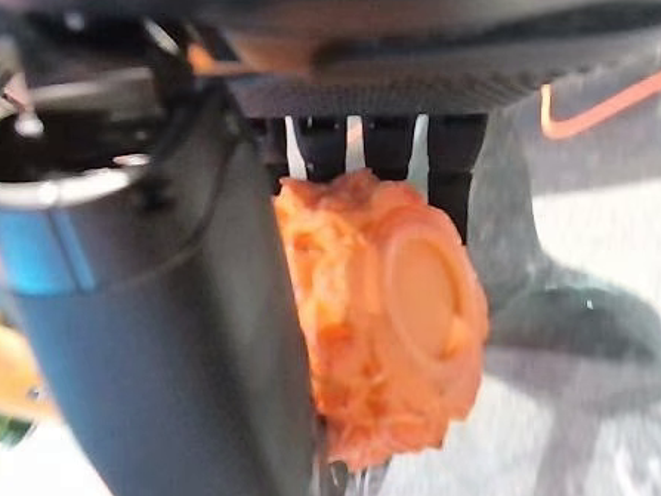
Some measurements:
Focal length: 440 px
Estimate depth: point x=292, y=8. Its depth is about 4.8 cm.
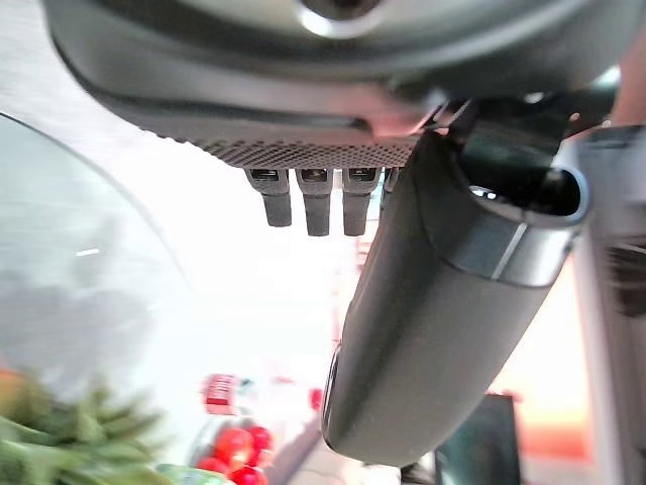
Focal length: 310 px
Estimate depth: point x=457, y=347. Its depth is about 6.1 cm.
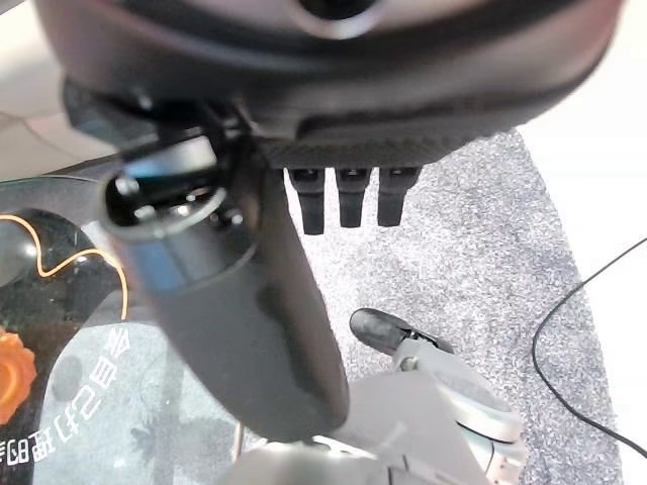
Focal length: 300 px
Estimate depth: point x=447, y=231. Its depth is about 57.0 cm.
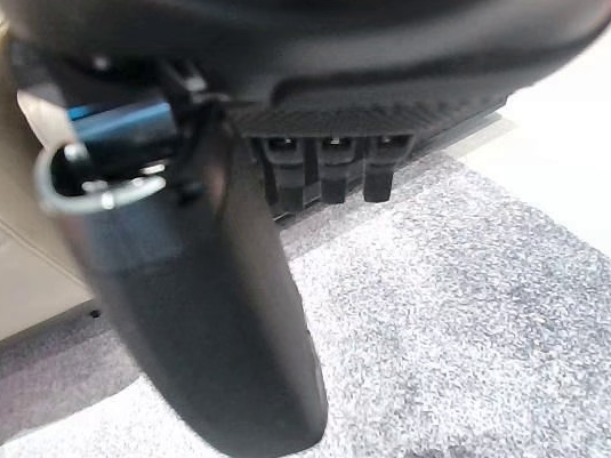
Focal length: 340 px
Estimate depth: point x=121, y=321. Its depth is about 7.2 cm.
